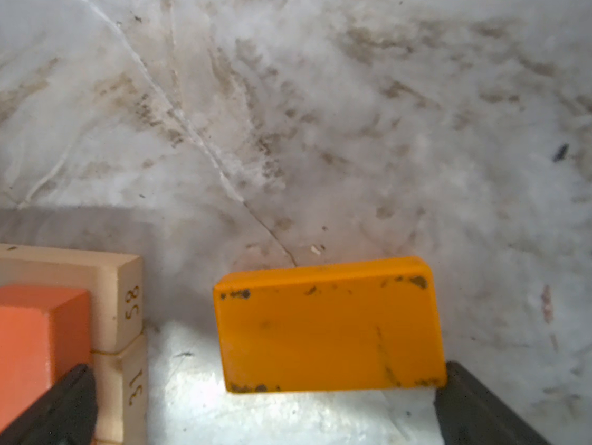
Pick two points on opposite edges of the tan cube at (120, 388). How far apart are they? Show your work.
True span ≈ 2.5 cm
Opposite edges: (120, 352), (122, 441)
Span in the image = √((122 − 120)² + (441 − 352)²) = 89 px
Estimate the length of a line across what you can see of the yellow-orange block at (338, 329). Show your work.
True span ≈ 5.7 cm
Opposite edges: (219, 340), (439, 320)
Span in the image = √((439 − 219)² + (340 − 320)²) = 221 px
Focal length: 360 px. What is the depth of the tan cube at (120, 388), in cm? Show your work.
Depth = focal length × true span / span in the image = 360 × 2.5 / 89 = 10.1 cm
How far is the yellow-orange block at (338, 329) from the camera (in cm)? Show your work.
Depth = focal length × true span / span in the image = 360 × 5.7 / 221 = 9.3 cm
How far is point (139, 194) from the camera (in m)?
0.116
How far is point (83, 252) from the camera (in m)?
0.117
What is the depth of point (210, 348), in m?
0.114
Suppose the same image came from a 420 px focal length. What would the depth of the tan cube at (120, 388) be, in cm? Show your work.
Depth = focal length × true span / span in the image = 420 × 2.5 / 89 = 11.8 cm
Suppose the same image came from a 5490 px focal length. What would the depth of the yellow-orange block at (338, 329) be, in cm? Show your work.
Depth = focal length × true span / span in the image = 5490 × 5.7 / 221 = 141.6 cm
